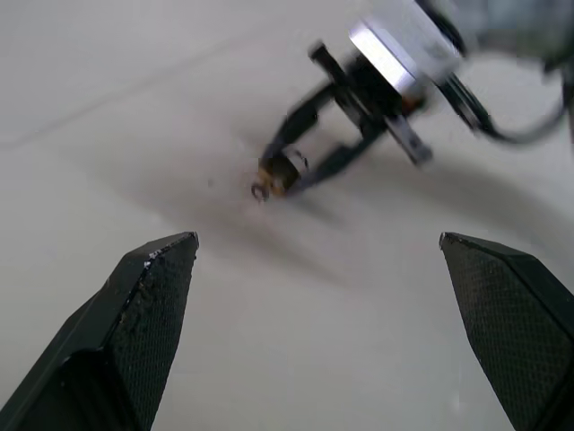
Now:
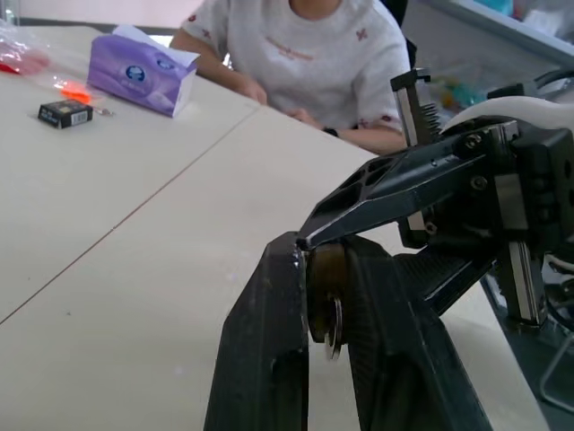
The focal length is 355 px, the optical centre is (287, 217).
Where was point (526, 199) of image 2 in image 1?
moved
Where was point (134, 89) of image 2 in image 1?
out of view
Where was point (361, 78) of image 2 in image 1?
out of view
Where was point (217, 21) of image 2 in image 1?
out of view
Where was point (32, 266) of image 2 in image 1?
[145, 64]
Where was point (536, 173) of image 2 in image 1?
moved
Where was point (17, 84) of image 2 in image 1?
out of view
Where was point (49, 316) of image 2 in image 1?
[154, 94]
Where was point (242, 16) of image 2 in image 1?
out of view
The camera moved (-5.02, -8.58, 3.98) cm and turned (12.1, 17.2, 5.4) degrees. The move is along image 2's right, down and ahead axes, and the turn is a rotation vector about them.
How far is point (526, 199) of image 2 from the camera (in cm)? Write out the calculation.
Same point in image 1: it moved, so can't triangulate
Estimated depth ≈ 11.4 cm
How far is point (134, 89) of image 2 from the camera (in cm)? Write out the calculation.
Same point in image 1: out of view, so can't triangulate
Estimated depth ≈ 46.7 cm
